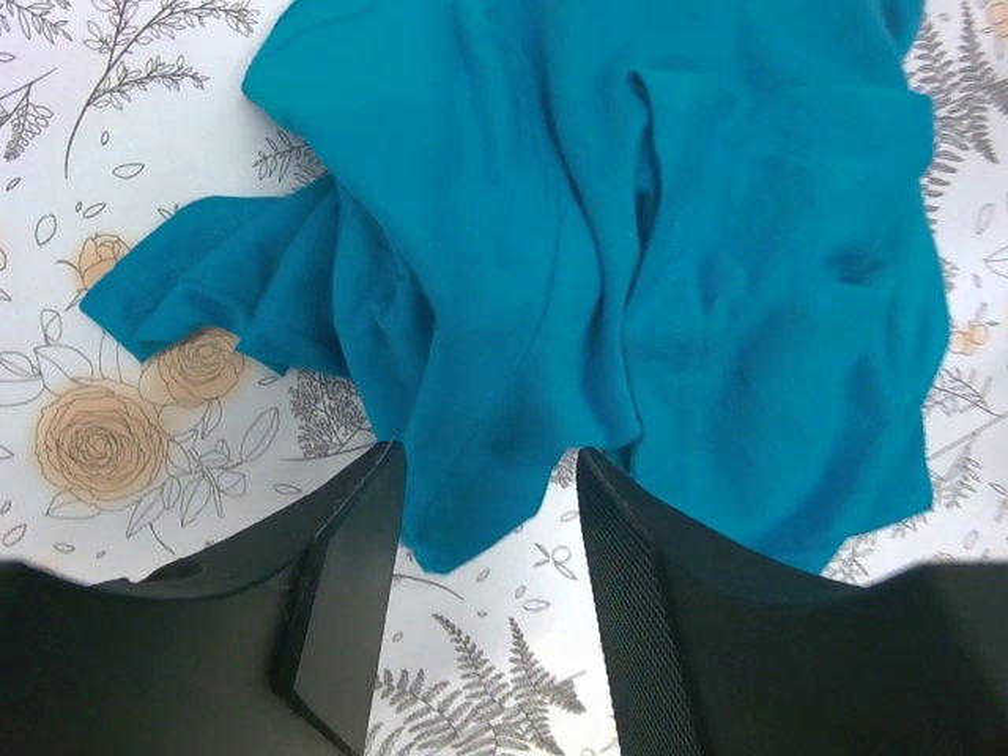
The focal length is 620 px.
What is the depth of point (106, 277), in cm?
18.3
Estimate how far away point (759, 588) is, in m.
0.067
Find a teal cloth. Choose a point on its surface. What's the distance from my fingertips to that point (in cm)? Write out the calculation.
Where the fingertips would meet: pixel (486, 458), depth ~ 14.9 cm
Teal cloth: pixel (624, 227), depth ~ 14.8 cm
Forward = object depth - fingertip depth = 14.8 - 14.9 = -0.1 cm
Right of the fingertips ~ 3.3 cm
Down from the fingertips ~ -5.5 cm
Straight-line distance = sqrt(forward**2 + right**2 + down**2) = sqrt((-0.1)**2 + 3.3**2 + (-5.5)**2) = 6.4 cm
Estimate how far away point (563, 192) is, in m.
0.149
